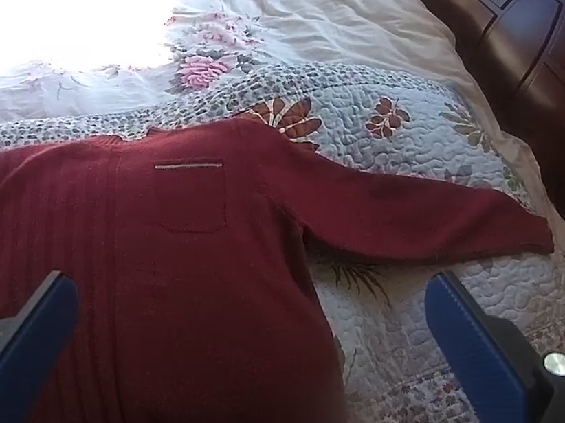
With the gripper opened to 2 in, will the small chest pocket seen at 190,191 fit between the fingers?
no
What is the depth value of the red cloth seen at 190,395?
It's about 36 cm away.
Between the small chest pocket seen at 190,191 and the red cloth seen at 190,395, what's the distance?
It's about 24 cm.
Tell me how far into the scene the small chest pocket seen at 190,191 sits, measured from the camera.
Its depth is about 51 cm.
